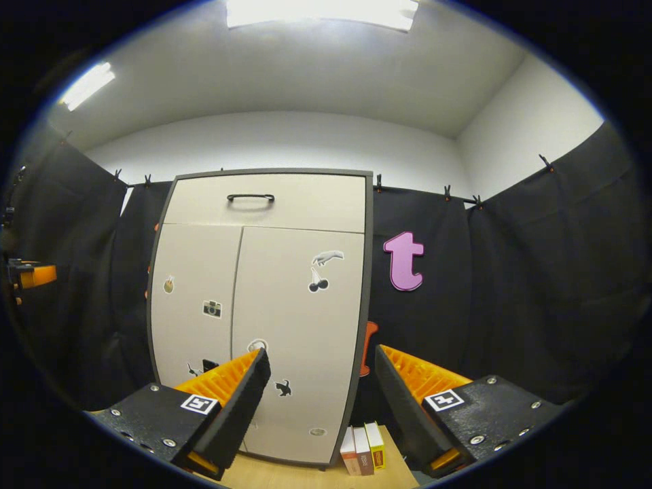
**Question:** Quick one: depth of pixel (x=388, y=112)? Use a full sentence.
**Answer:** Pixel (x=388, y=112) is at a depth of 179.3 centimeters.

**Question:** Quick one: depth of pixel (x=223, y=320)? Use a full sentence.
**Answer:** Pixel (x=223, y=320) is at a depth of 40.2 centimeters.

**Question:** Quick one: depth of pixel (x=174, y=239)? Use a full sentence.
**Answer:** Pixel (x=174, y=239) is at a depth of 46.3 centimeters.

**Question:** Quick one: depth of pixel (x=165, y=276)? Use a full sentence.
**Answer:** Pixel (x=165, y=276) is at a depth of 43.1 centimeters.

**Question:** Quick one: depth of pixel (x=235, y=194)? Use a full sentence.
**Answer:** Pixel (x=235, y=194) is at a depth of 49.5 centimeters.

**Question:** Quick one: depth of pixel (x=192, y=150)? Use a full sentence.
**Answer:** Pixel (x=192, y=150) is at a depth of 172.0 centimeters.

